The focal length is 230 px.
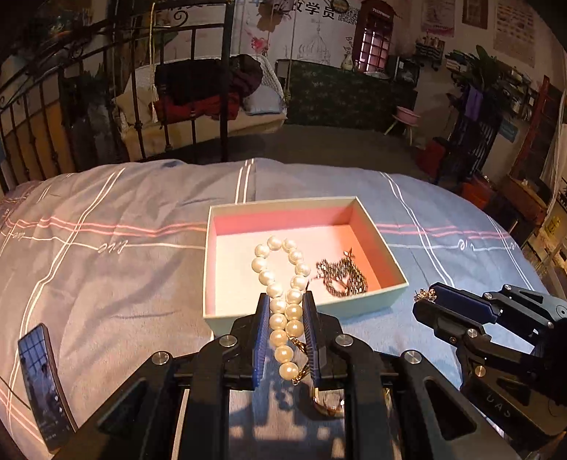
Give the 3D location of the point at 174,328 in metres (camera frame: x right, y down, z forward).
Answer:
(-0.115, 0.102, 0.200)

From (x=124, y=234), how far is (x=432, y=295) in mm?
394

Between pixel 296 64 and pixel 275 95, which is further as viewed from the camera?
pixel 296 64

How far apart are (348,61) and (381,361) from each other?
3.172m

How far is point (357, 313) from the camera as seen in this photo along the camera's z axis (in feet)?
0.726

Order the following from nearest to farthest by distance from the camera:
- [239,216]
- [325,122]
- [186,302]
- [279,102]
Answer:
[186,302] → [239,216] → [279,102] → [325,122]

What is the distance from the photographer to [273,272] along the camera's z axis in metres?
0.135

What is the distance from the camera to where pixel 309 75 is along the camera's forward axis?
193.4 cm

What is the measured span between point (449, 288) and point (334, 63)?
121.17 inches

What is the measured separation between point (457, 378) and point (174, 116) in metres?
1.553

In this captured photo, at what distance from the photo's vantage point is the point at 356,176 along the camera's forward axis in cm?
46.3

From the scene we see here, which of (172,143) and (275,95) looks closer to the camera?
(172,143)

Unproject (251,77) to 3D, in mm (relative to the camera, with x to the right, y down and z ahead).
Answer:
(-236, -1132, 1380)

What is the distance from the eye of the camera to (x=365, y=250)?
0.946 ft

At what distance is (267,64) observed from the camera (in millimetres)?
1484

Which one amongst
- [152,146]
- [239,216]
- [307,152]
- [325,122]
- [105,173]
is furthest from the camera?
[325,122]

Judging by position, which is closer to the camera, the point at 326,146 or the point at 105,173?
the point at 105,173

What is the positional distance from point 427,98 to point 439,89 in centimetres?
25.0

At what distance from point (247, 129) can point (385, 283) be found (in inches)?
52.20

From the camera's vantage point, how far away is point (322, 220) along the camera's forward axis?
322mm

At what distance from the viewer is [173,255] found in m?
0.271

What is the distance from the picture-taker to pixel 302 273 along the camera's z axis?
0.133 metres

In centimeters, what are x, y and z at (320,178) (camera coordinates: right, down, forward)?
(7.5, -10.4, 44.0)
